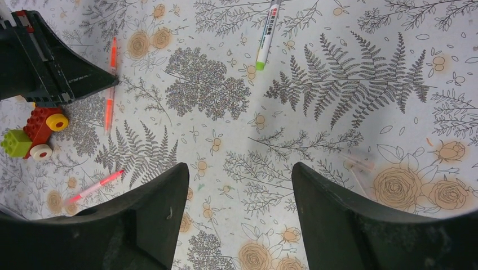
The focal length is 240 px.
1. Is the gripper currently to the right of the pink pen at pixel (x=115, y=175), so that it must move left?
Yes
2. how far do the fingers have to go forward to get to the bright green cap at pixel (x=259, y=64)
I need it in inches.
That'd be 6.2 inches.
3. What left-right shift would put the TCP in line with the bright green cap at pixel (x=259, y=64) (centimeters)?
Looks like 2.1 centimeters to the right.
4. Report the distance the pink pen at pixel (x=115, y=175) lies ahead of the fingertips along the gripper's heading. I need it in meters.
Something like 0.106 meters.
